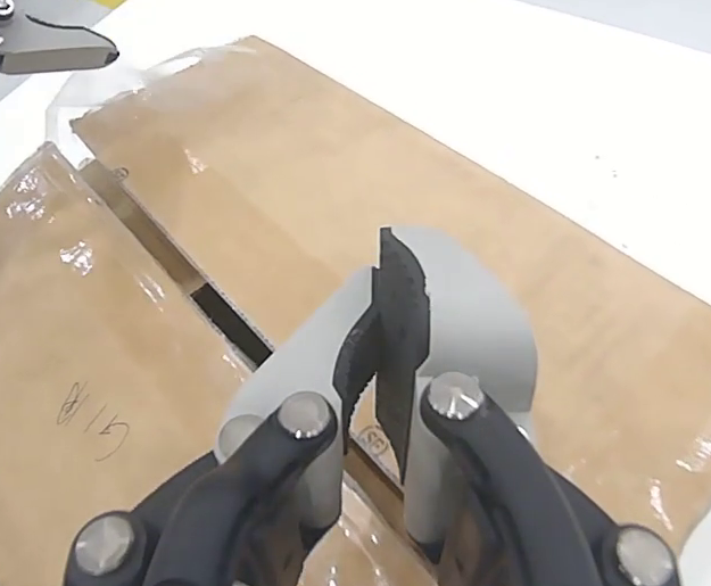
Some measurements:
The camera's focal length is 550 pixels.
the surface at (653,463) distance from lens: 15.3 centimeters
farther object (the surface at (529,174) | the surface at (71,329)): the surface at (529,174)
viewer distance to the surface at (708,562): 27.5 centimeters
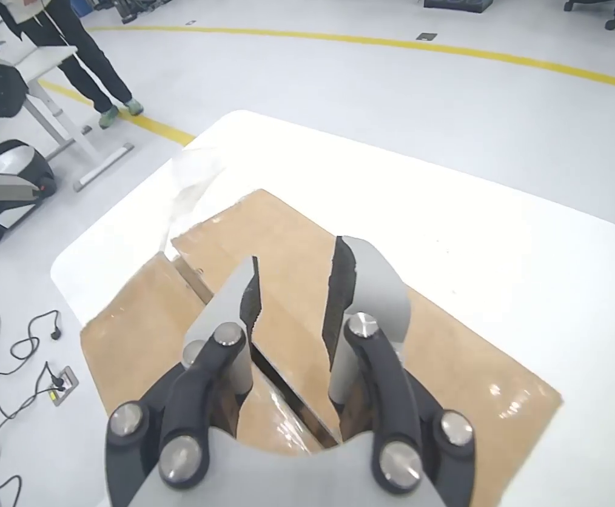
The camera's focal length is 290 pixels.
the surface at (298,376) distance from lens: 19.6 centimeters
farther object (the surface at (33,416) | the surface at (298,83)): the surface at (298,83)
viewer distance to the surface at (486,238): 42.1 centimeters
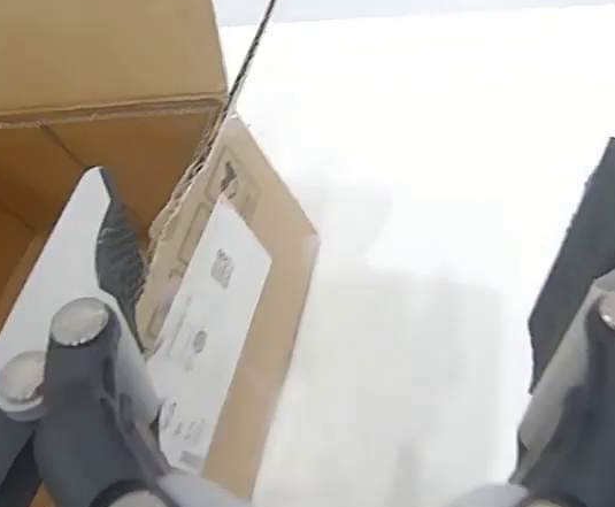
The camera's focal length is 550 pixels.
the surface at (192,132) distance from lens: 34.2 centimeters
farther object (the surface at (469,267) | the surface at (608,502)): the surface at (469,267)
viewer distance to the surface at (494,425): 33.2 centimeters
